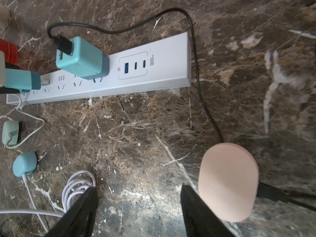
The longest measurement of the pale green adapter at (10, 133) is around 2.4 inches.
Seen from the camera, the teal adapter at (21, 81) lies at a depth of 7.8 inches.
